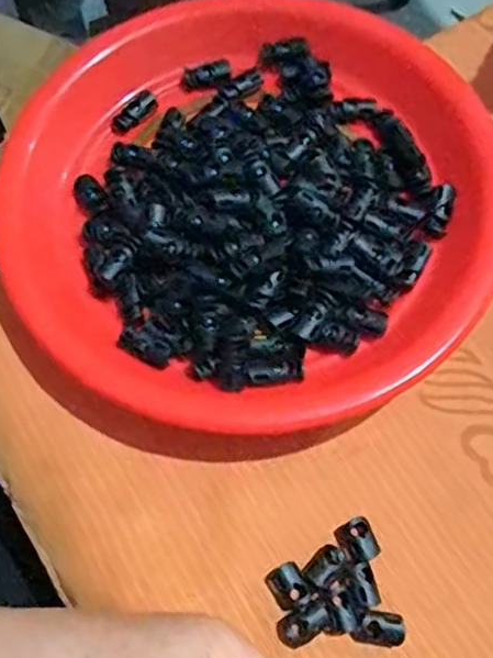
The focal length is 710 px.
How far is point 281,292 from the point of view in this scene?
0.34 m

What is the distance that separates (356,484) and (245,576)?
0.07 m

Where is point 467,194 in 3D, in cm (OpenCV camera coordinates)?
(11.4, -6.9, 37.0)

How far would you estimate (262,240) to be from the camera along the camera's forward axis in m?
0.35

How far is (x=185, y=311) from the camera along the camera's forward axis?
0.34 meters

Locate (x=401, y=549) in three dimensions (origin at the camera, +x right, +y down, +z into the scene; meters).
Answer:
(0.074, 0.106, 0.335)

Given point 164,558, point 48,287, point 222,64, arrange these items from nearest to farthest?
point 164,558
point 48,287
point 222,64

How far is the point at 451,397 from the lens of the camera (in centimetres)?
35.9

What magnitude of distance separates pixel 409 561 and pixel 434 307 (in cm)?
12.2

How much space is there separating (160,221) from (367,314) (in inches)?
4.40

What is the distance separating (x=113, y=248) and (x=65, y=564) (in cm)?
15.5

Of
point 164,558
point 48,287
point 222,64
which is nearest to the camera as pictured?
point 164,558

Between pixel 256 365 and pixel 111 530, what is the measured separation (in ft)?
0.34

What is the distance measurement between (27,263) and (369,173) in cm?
18.4

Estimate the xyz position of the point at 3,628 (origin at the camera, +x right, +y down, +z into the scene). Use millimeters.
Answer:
(-81, 100, 231)

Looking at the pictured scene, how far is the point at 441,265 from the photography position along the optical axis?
0.36 meters

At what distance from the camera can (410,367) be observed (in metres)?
0.33

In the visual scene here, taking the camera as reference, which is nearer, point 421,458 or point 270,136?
point 421,458

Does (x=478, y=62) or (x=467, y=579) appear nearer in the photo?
(x=467, y=579)

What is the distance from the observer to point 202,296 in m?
0.34

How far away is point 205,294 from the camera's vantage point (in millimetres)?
344

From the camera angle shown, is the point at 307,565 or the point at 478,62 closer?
the point at 307,565

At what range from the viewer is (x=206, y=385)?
13.17 inches
